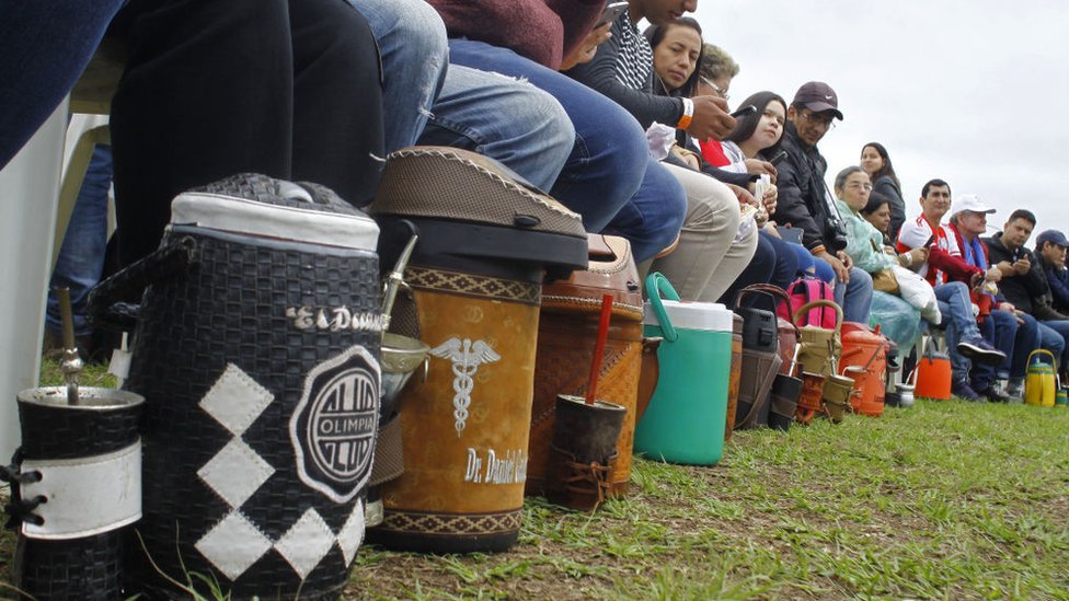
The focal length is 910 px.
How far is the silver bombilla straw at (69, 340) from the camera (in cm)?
87.9
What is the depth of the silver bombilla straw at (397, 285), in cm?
117.0
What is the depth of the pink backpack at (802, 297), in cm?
435.5
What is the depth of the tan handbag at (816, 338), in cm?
390.6
